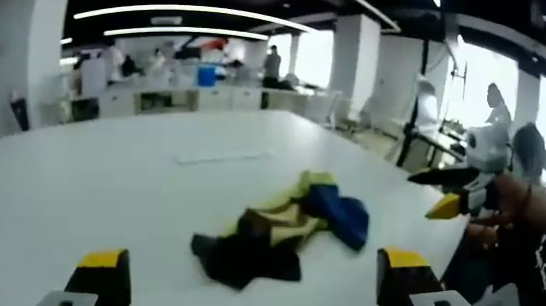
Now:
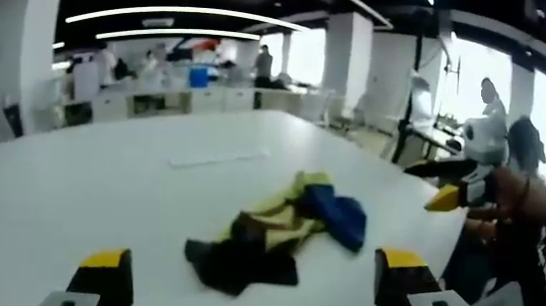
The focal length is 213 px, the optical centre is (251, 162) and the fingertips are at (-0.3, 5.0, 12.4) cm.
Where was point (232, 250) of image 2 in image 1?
[237, 245]
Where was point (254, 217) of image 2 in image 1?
[260, 214]
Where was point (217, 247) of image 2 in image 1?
[222, 242]
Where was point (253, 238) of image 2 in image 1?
[259, 234]
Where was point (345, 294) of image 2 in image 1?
[347, 292]
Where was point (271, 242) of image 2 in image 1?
[275, 238]
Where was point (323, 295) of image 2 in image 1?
[326, 292]
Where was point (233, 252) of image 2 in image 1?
[238, 247]
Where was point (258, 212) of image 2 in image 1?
[264, 209]
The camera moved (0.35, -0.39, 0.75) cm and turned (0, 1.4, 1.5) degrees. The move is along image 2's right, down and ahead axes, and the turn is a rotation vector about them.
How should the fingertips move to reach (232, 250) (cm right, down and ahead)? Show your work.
In image 1: (237, 245)
Lens distortion: small
Without the rotation = (237, 245) rotated by (0, -1.4, -1.5) degrees = (234, 246)
Disparity in y = 246 - 250 = -4 px, too small to triangulate
Depth by eye ~ 26.7 cm
Right of the camera ~ -2.6 cm
Down from the camera ~ 11.9 cm
From the fingertips = (right, down, depth) - fingertips = (-2.6, 11.9, 26.7) - (-0.3, 5.0, 12.4) = (-2.3, 6.9, 14.3) cm
If I closed now, would that point be between the fingertips? no
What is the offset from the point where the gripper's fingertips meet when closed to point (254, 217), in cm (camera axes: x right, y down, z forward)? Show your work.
In image 1: (260, 214)
Lens distortion: small
Without the rotation = (260, 214) rotated by (0, -1.4, -1.5) degrees = (256, 214)
Disparity in y = 214 - 217 = -3 px, too small to triangulate
Depth by eye ~ 32.5 cm
Right of the camera ~ 0.4 cm
Down from the camera ~ 8.7 cm
From the fingertips = (right, down, depth) - fingertips = (0.4, 8.7, 32.5) - (-0.3, 5.0, 12.4) = (0.7, 3.7, 20.1) cm
If I closed now, would that point be between the fingertips? no
